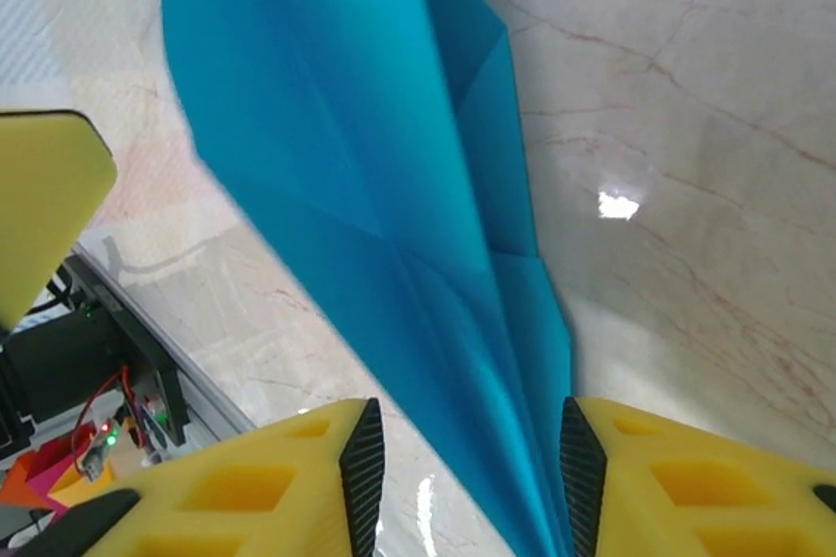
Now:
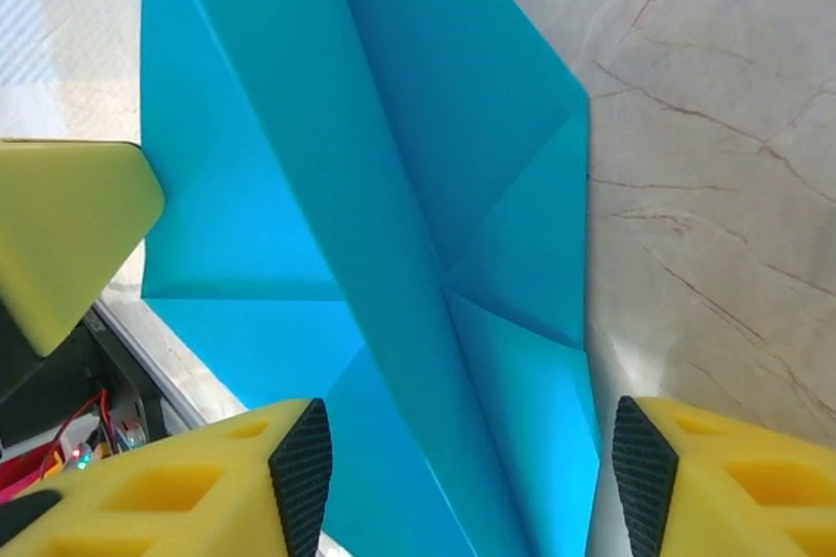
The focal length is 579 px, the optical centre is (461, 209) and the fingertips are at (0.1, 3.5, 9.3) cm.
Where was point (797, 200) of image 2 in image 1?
[681, 110]
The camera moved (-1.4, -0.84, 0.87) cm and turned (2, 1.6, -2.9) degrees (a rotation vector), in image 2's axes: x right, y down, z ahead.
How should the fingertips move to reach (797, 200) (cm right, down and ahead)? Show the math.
Same point in image 1: (681, 110)
Lens distortion: small
Corrected for the turn = (681, 110) rotated by (-2, -1.6, 2.9) degrees = (666, 142)
Shift in x = 666 - 797 = -131 px
Pixels from centre = 666 - 461 = 205 px
Depth = (focal length * move right - pixels from centre * move ahead) / shift = (579 * (-1.4) - 205 * 0.87) / (-131) = (-810.6 - 178.35) / (-131) = -988.95 / (-131) = 7.5 cm
Right of the camera = (x - centre x) * depth / focal length = (797 - 461) * 7.5 / 579 = 4.4 cm
Down from the camera = (y - centre y) * depth / focal length = (200 - 209) * 7.5 / 579 = -0.1 cm
From the fingertips = (right, down, depth) - fingertips = (4.4, -0.1, 7.5) - (0.1, 3.5, 9.3) = (4.3, -3.6, -1.8) cm
Between the fingers? no
